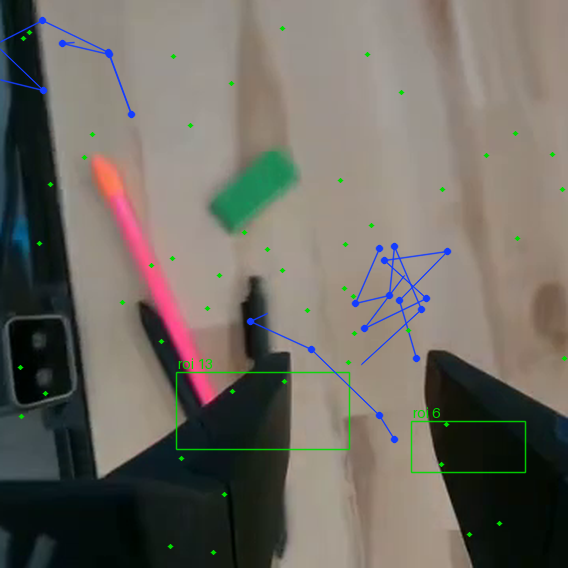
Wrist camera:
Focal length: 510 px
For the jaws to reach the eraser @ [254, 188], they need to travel 44mm to the left, 9mm up and 175mm forward.
